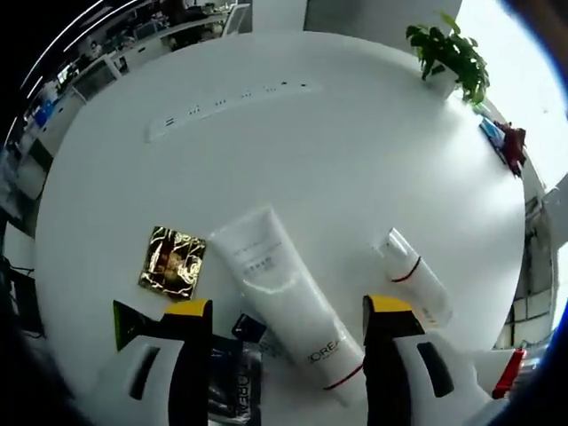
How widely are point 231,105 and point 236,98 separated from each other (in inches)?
0.76

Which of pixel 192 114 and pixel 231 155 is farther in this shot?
pixel 192 114

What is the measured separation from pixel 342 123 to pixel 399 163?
99 mm

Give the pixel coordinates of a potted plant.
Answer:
[448, 51]

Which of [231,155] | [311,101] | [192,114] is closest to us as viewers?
[231,155]

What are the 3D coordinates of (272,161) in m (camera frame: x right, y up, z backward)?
(-0.018, 0.056, -0.201)

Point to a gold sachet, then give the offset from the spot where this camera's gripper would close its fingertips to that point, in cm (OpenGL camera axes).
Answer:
(173,264), offset (-10.3, 0.4, -2.2)

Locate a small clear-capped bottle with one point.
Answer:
[414,280]

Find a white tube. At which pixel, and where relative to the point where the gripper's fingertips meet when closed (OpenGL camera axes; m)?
[286,306], offset (0.001, -0.017, -0.001)

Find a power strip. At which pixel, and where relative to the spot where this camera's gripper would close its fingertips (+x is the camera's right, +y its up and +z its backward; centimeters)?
(229, 105), offset (-8.7, 21.5, -11.9)

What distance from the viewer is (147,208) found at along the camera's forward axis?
0.551 ft

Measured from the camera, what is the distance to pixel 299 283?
13.4 cm

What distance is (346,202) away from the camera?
0.614 feet

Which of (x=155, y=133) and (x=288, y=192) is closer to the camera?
(x=288, y=192)

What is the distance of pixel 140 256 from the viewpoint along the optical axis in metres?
0.147

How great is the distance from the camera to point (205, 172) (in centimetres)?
19.1

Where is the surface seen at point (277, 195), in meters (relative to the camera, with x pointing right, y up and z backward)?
(-0.011, 0.017, -0.184)

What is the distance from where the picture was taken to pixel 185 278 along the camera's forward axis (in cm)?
14.2

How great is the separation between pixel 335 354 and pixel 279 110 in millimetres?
288

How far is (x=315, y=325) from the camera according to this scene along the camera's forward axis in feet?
0.382

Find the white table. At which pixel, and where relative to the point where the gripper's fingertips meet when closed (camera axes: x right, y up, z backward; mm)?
(337,169), offset (59, 100, -80)

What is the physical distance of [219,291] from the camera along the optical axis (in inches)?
5.65

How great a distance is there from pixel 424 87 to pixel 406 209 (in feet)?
1.929
